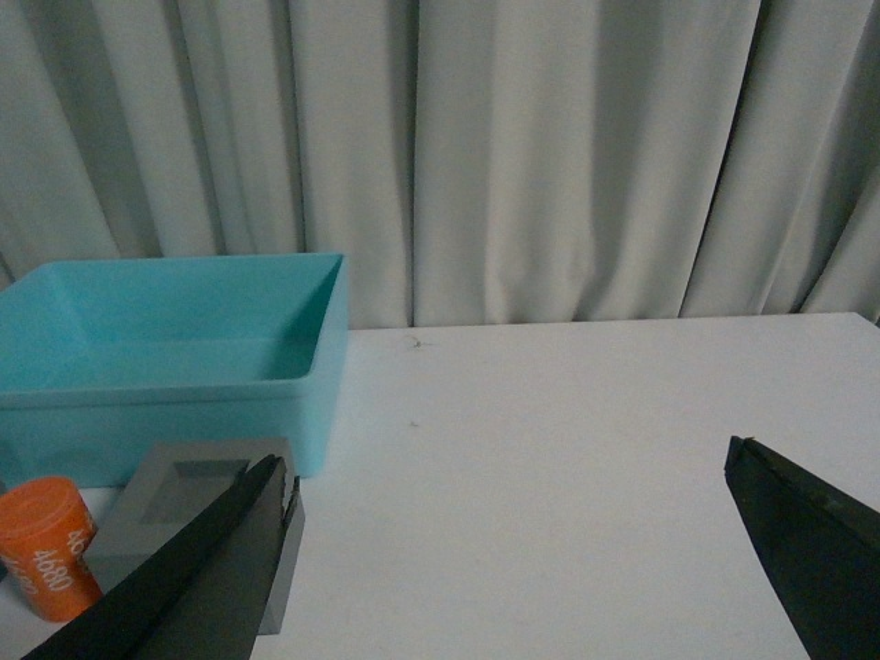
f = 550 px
Input: which direction should the robot hand go, and how much, to face the orange cylinder at (47, 525) straight on
Report lengths in centimeters. Return JSON. Count right and up as positive.
Output: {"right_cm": -23.3, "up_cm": -17.8}
Input: How deep is the orange cylinder at (47, 525) relative to the fingertips, in the gripper's pointing direction, in centimeters? Return JSON.
Output: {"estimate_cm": 13.7}
